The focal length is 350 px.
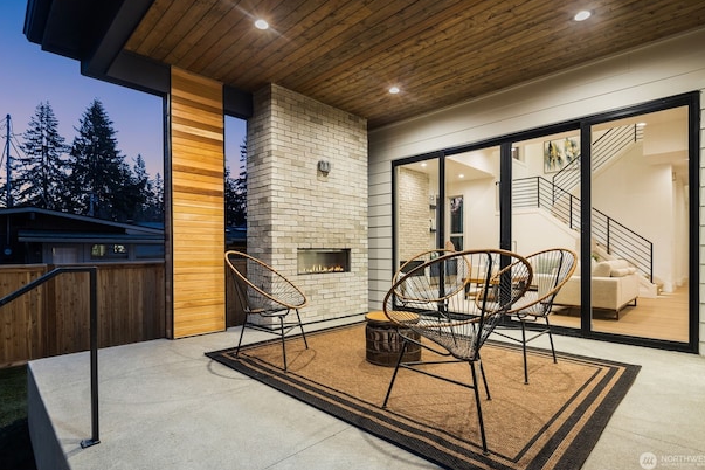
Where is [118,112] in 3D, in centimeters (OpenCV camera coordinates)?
(-621, -325, 924)

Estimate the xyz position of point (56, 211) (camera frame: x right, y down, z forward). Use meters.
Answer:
(-4.56, -0.37, 5.38)

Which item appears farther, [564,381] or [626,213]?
[626,213]

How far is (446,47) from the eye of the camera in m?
3.45

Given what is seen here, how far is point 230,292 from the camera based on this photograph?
14.3ft

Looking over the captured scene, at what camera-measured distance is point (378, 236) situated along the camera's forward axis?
566 cm

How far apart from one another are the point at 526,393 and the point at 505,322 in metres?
2.21

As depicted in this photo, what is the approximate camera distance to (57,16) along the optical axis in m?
2.91

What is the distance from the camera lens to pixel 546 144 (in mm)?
9481

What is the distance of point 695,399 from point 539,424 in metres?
1.22

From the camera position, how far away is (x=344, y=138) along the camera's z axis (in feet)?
16.9

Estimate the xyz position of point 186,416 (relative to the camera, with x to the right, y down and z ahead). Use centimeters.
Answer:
(-95, 104, 200)

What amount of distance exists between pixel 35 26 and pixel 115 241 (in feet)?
11.8

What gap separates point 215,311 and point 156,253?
13.2 ft

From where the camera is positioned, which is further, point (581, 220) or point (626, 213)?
point (626, 213)

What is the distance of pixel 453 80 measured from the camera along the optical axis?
415cm

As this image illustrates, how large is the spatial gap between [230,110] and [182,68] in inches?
26.2

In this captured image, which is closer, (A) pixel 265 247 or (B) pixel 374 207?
(A) pixel 265 247

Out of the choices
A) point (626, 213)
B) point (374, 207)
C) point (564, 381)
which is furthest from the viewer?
point (626, 213)

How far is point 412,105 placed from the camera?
4923mm

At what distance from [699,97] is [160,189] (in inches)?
221

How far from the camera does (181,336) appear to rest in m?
3.76

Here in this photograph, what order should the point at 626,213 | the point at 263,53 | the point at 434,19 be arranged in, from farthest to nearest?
the point at 626,213, the point at 263,53, the point at 434,19
